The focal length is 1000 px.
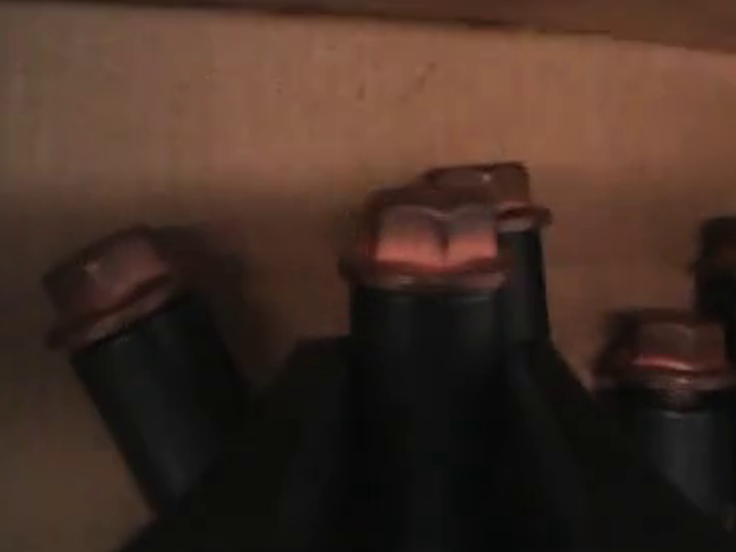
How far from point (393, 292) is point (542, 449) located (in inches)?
0.88

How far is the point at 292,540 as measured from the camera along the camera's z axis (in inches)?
3.14

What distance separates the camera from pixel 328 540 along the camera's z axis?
9.9 centimetres

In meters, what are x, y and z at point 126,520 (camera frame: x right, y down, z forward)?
(-0.037, 0.037, 0.163)

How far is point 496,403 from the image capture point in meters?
0.106

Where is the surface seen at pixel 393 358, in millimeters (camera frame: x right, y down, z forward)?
(3, 8, 104)

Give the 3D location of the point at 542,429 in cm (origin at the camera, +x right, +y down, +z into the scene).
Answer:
(1.6, 1.4, 9.5)

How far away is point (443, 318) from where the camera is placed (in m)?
0.103

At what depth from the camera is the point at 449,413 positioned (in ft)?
0.341

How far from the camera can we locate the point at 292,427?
0.096 metres

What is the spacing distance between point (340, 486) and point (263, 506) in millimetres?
21

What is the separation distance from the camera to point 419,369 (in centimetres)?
10.4

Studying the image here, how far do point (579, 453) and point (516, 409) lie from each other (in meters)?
0.012

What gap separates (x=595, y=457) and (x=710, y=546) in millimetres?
15

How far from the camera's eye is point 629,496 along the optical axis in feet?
0.276

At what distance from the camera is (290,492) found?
3.37 inches
